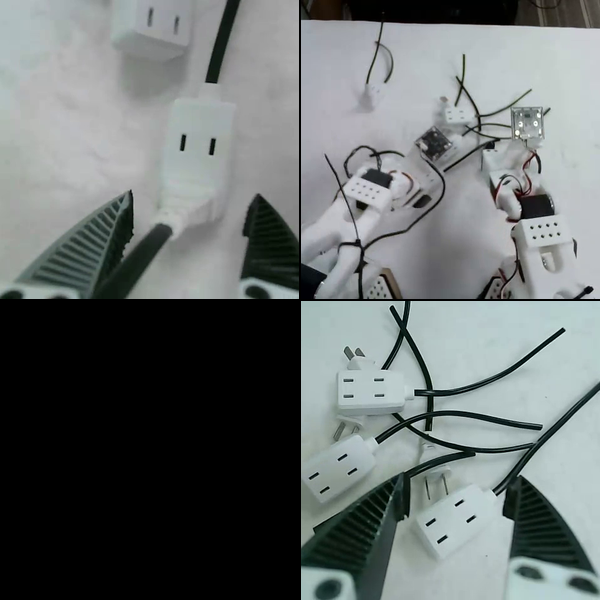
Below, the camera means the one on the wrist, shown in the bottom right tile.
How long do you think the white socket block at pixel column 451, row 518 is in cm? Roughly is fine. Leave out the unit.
6
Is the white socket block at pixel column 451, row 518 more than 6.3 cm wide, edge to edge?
no
